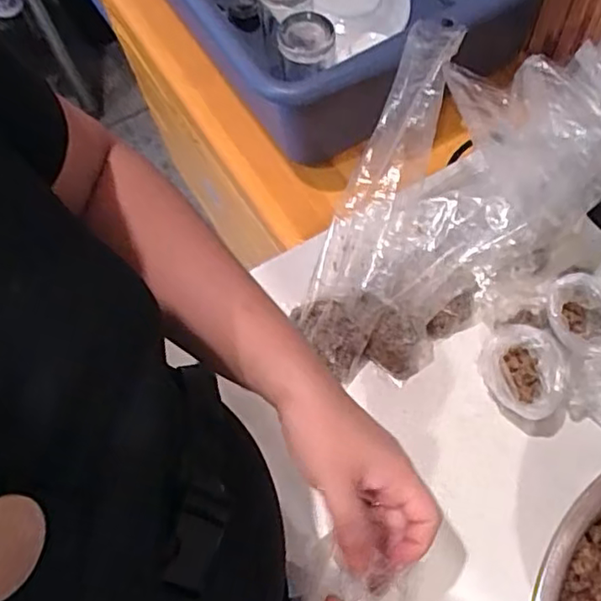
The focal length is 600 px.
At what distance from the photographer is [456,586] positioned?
41.7cm

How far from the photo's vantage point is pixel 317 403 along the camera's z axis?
0.32 m

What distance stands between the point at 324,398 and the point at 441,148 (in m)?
0.47

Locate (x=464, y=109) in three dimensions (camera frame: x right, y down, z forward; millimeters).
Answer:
(121, -136, 434)

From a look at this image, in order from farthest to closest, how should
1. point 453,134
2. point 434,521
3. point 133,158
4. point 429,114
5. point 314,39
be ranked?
point 453,134, point 314,39, point 429,114, point 133,158, point 434,521

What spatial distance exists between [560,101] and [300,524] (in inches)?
13.99

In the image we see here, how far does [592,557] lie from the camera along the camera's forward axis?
1.178 ft

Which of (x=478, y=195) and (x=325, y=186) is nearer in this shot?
(x=478, y=195)

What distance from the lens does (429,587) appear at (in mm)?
422

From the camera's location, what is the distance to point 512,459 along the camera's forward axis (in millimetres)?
449

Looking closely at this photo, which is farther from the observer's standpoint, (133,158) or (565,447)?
(565,447)

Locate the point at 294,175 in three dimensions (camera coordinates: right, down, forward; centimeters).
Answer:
(0.0, -13.5, 68.2)

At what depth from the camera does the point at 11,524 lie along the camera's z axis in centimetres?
19.6

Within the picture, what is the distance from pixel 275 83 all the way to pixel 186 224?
0.23 m

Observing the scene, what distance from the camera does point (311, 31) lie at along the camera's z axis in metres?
0.62

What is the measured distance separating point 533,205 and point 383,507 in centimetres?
26.5

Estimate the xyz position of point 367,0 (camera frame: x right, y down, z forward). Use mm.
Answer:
(91, -369, 776)

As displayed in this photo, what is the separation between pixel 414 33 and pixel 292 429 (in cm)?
32.1

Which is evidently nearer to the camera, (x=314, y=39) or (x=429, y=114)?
(x=429, y=114)

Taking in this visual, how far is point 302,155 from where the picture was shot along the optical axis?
720 millimetres

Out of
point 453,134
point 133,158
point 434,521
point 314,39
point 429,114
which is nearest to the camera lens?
point 434,521

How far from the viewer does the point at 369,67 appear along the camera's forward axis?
544 millimetres

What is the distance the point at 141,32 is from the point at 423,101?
1.679 feet
